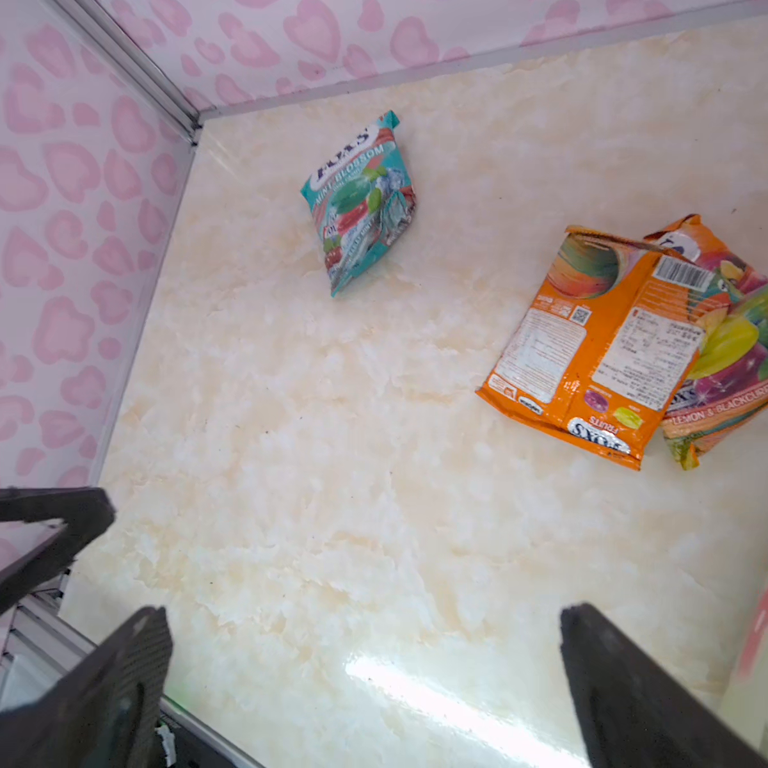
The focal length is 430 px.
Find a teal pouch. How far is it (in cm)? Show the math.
Location: (360, 200)
Edge pixels: (328, 162), (395, 241)
Size in pixels = sqrt((395 - 328)**2 + (241 - 162)**2) = 104 px
True size ~ 12.0 cm
Distance = focal length * true size / size in pixels = 430 * 12.0 / 104 = 49.6 cm
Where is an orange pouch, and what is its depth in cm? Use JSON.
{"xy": [596, 347], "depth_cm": 32.6}
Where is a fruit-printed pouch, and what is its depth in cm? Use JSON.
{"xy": [747, 340], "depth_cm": 28.6}
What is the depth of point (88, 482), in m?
0.665
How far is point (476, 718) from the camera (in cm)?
34.2
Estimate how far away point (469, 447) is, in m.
0.390
